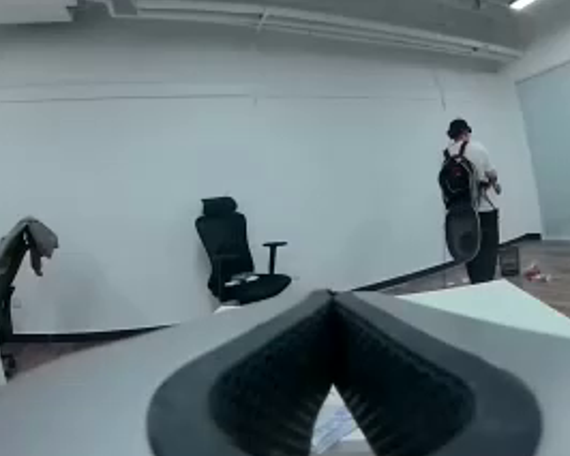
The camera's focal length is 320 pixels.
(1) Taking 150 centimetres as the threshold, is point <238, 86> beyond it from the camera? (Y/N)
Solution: Y
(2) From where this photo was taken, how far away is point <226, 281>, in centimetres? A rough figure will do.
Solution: 272
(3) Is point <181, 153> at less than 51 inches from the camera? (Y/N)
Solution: N
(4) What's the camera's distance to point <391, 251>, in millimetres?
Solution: 3442
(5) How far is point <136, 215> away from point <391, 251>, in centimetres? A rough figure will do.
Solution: 252
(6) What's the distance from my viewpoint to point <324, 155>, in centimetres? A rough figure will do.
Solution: 318
